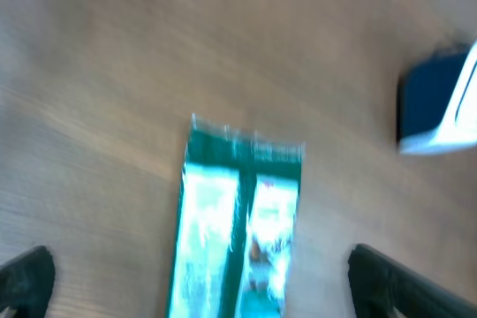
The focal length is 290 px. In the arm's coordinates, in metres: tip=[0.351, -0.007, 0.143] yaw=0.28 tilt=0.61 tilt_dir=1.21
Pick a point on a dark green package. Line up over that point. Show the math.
Dark green package: at (240, 182)
Spot straight below the gripper: (128, 203)
Error right in the image ≈ 0.101 m
Error up in the image ≈ 0.017 m
Image right, in the arm's axes = (cos(yaw), sin(yaw)) = (cos(0.28), sin(0.28)) = (0.961, 0.276)
Image up, in the arm's axes = (-sin(yaw), cos(yaw)) = (-0.276, 0.961)
Move = error right · image right + error up · image up = 0.101 · (0.961, 0.276) + 0.017 · (-0.276, 0.961) = (0.092, 0.044) m
Target = tip + move = (0.351, -0.007) + (0.092, 0.044) = (0.443, 0.037) m
Length of the move = √(0.092² + 0.044²) = 0.102 m
Lined up before moving (within 0.02 m)? 0.102 ≥ 0.02, so no
